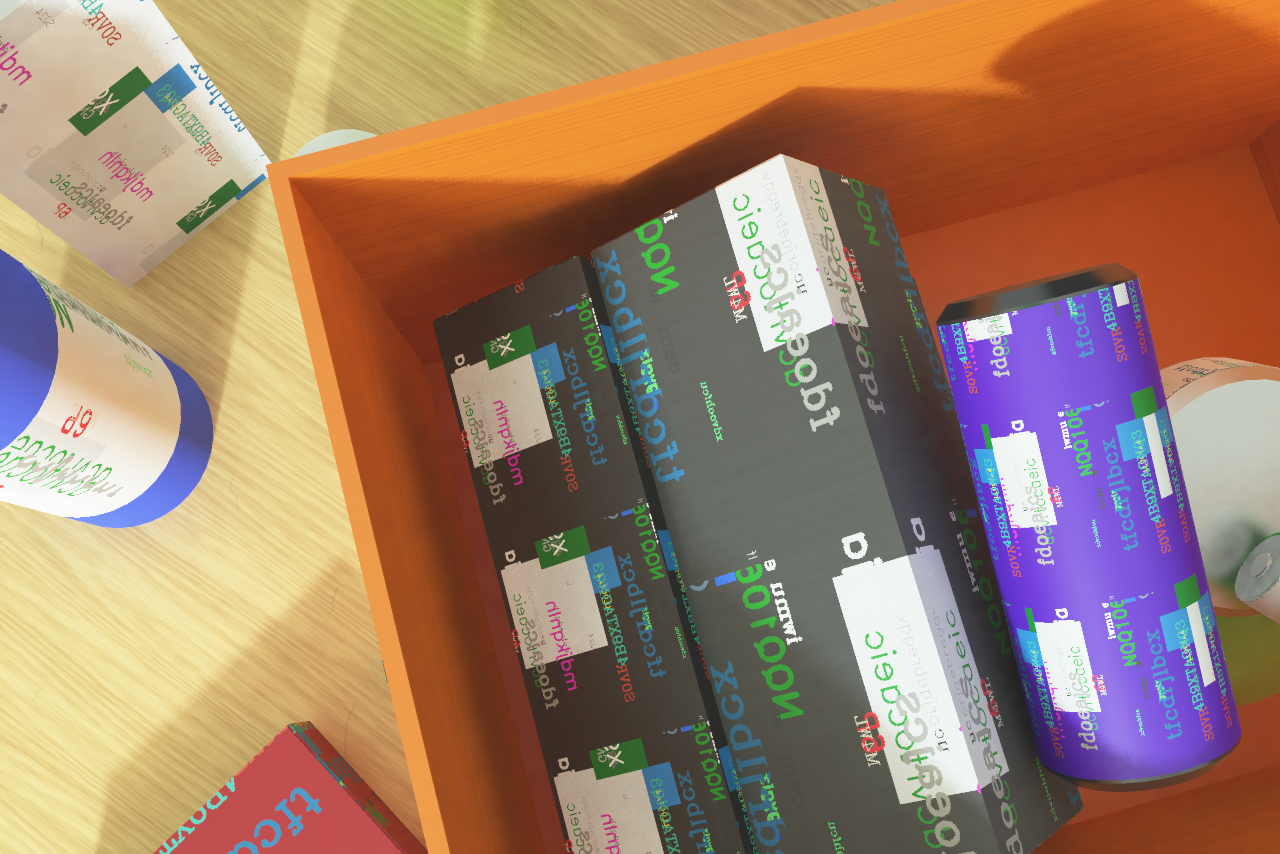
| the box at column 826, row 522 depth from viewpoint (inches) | 14.2 |
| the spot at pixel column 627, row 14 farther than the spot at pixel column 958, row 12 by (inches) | 9.1 |
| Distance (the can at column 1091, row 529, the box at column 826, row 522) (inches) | 2.7 |
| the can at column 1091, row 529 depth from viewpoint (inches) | 13.2 |
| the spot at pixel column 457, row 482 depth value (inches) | 21.7 |
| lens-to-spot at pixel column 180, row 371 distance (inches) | 21.4 |
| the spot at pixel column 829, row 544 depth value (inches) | 14.2 |
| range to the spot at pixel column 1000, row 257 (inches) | 22.4 |
